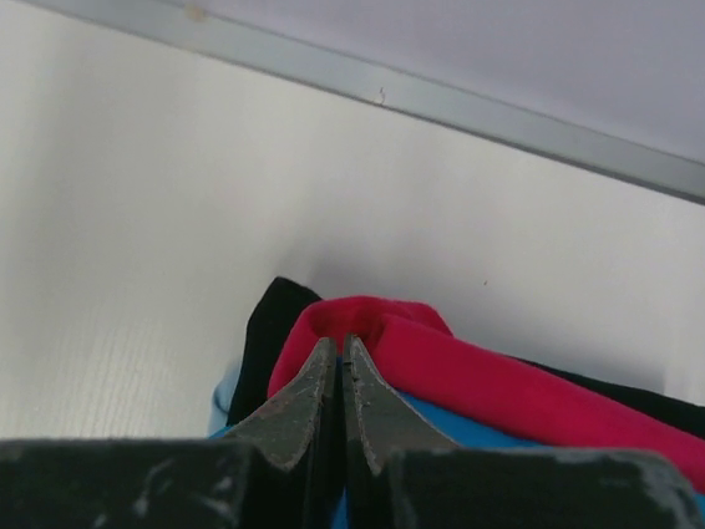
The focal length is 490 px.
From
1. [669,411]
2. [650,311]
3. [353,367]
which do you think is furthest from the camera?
[650,311]

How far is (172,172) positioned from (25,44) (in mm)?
83

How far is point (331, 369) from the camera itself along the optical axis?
0.372 feet

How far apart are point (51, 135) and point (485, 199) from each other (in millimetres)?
217

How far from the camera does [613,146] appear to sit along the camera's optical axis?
1.007 feet

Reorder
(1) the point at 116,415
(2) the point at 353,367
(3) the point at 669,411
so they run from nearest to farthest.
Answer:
(2) the point at 353,367, (1) the point at 116,415, (3) the point at 669,411

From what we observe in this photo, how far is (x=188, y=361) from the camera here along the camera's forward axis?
23.0cm

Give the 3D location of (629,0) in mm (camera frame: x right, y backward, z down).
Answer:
(111, -196, -105)

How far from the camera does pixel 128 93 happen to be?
0.229 metres

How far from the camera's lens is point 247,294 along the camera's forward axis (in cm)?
23.8

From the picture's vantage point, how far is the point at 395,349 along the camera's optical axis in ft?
0.529

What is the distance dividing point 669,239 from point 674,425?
0.118 meters

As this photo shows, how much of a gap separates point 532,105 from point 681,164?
12.0 cm

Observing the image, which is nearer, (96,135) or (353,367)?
(353,367)

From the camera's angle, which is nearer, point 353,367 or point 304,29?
point 353,367

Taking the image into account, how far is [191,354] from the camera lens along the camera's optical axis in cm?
23.0

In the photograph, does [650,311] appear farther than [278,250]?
Yes

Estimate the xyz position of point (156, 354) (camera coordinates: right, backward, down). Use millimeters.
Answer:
(-92, -227, 42)

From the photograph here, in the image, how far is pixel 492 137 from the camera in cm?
28.1

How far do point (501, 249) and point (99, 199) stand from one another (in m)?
0.207

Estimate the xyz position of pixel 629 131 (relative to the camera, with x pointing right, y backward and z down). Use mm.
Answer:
(172, -303, -83)

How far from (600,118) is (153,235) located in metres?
0.261

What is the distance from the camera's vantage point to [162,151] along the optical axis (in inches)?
9.13
